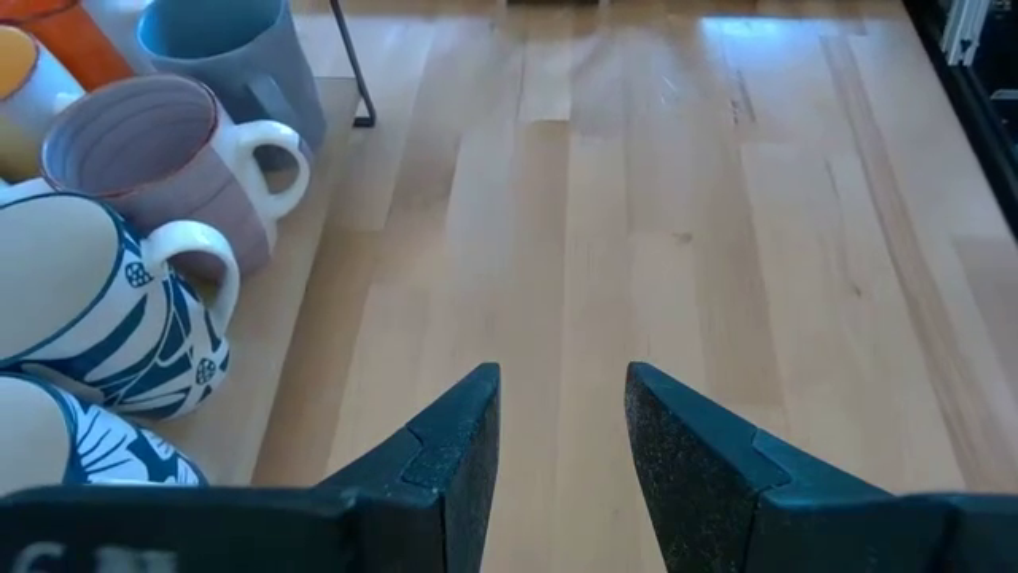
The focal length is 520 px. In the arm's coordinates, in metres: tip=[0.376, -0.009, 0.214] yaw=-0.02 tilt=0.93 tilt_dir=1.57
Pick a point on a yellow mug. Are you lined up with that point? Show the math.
Yellow mug: pixel (40, 88)
Where the gripper would land if it went straight down: (545, 535)
Error right in the picture ≈ -0.273 m
Error up in the picture ≈ 0.206 m
Picture right, in the arm's axes = (cos(yaw), sin(yaw)) = (cos(-0.02), sin(-0.02)) = (1.000, -0.020)
Picture up, in the arm's axes = (-sin(yaw), cos(yaw)) = (0.020, 1.000)
Move = error right · picture right + error up · picture up = -0.273 · (1.000, -0.020) + 0.206 · (0.020, 1.000) = (-0.269, 0.211) m
Target = tip + move = (0.376, -0.009) + (-0.269, 0.211) = (0.107, 0.202) m
Length of the move = √((-0.269)² + 0.211²) = 0.342 m
Lined up (within 0.02 m)? 0.342 ≥ 0.02, so no
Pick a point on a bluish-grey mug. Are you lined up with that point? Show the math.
Bluish-grey mug: pixel (248, 54)
Where the gripper would land if it went straight down: (545, 535)
Error right in the picture ≈ -0.165 m
Error up in the picture ≈ 0.232 m
Picture right, in the arm's axes = (cos(yaw), sin(yaw)) = (cos(-0.02), sin(-0.02)) = (1.000, -0.020)
Picture up, in the arm's axes = (-sin(yaw), cos(yaw)) = (0.020, 1.000)
Move = error right · picture right + error up · picture up = -0.165 · (1.000, -0.020) + 0.232 · (0.020, 1.000) = (-0.160, 0.235) m
Target = tip + move = (0.376, -0.009) + (-0.160, 0.235) = (0.216, 0.226) m
Length of the move = √((-0.160)² + 0.235²) = 0.284 m
Lined up (within 0.02 m)? 0.284 ≥ 0.02, so no
